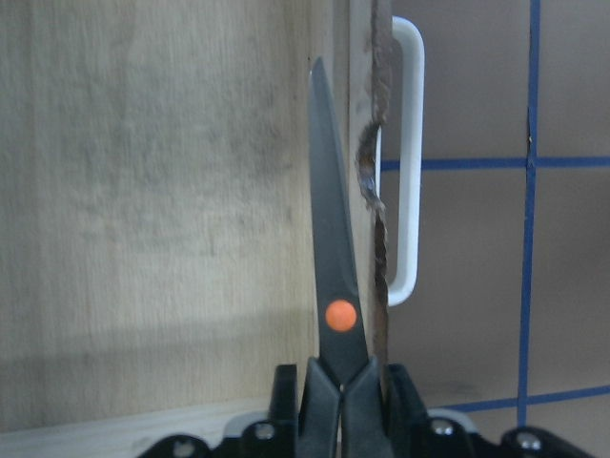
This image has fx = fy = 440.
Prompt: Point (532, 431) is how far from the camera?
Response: Estimated at 0.105m.

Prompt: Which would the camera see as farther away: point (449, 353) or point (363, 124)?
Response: I think point (449, 353).

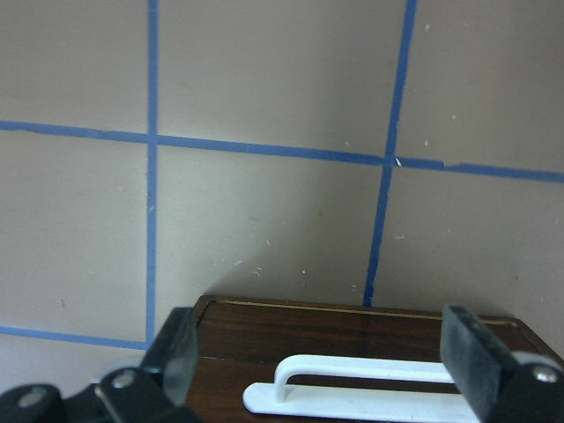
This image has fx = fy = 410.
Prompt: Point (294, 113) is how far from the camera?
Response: Estimated at 0.407m.

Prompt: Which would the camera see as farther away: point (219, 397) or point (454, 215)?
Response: I think point (454, 215).

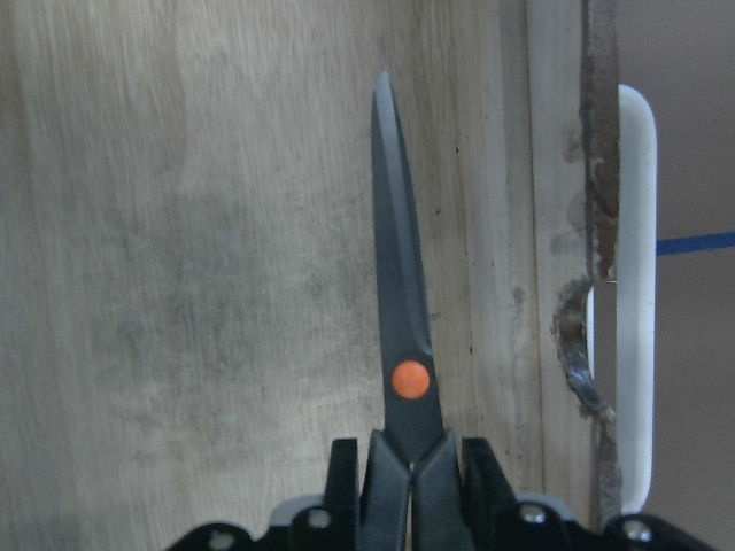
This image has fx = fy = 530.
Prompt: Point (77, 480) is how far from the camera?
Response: Estimated at 0.197m.

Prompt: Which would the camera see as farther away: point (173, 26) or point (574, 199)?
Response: I think point (173, 26).

